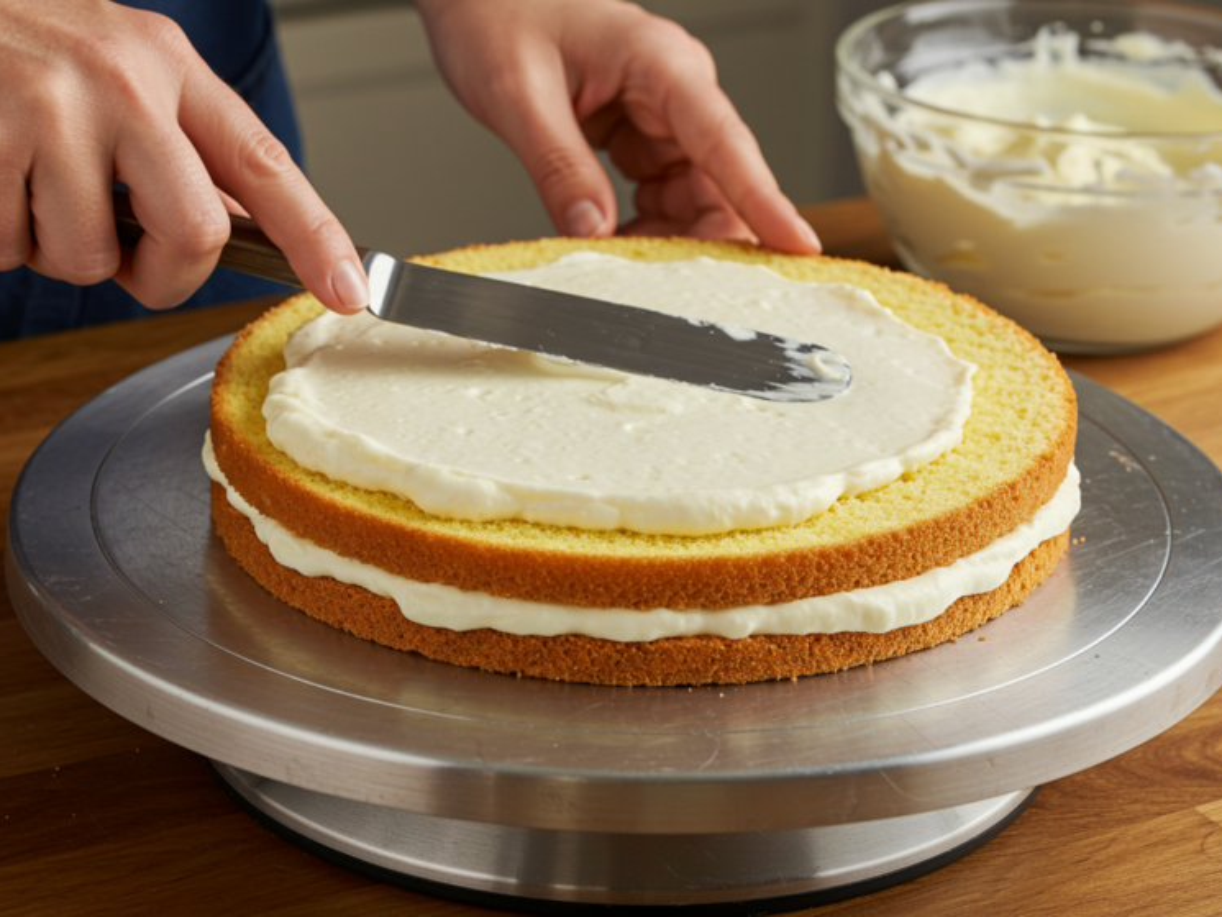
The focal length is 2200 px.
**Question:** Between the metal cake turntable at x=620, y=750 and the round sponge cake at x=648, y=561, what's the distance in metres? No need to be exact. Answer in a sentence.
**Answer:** The segment joining the metal cake turntable at x=620, y=750 and the round sponge cake at x=648, y=561 has a length of 0.05m.

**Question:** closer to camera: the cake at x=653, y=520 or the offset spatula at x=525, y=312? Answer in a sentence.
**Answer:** Of the cake at x=653, y=520 and the offset spatula at x=525, y=312, the camera is closer to the cake.

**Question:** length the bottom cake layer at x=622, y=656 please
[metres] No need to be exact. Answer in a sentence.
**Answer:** Taking its longest dimension, the bottom cake layer at x=622, y=656 measures about 0.18m.

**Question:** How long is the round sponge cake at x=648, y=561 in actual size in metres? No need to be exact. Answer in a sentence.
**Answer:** Along its longest axis, the round sponge cake at x=648, y=561 measures 0.20m.

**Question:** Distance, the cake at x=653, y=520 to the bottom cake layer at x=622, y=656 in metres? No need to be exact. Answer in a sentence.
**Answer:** The vector from the cake at x=653, y=520 to the bottom cake layer at x=622, y=656 has a length of 0.03m.

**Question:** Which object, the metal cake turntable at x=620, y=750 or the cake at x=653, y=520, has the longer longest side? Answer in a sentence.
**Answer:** Out of the metal cake turntable at x=620, y=750 and the cake at x=653, y=520, the one that is bigger in person is the metal cake turntable.

